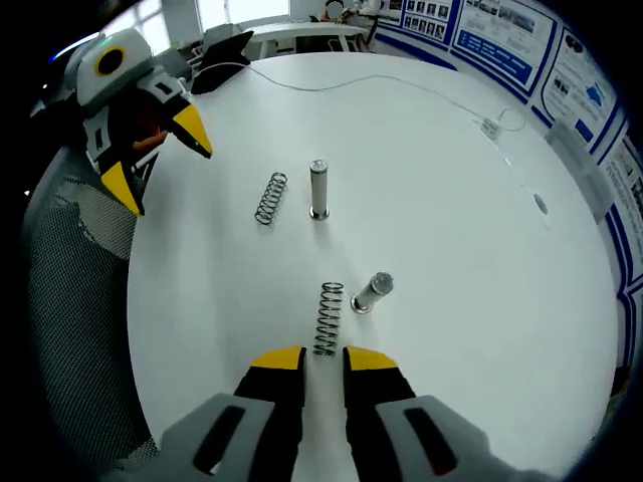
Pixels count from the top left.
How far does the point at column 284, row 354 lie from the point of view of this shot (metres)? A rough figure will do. 0.09 metres
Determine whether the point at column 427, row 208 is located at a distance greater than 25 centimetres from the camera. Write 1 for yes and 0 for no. 0
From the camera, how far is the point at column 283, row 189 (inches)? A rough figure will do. 7 inches
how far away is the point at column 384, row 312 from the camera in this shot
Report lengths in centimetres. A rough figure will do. 15 centimetres
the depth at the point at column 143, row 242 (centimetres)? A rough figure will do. 17 centimetres
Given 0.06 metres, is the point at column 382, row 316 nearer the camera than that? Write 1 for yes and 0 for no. 0
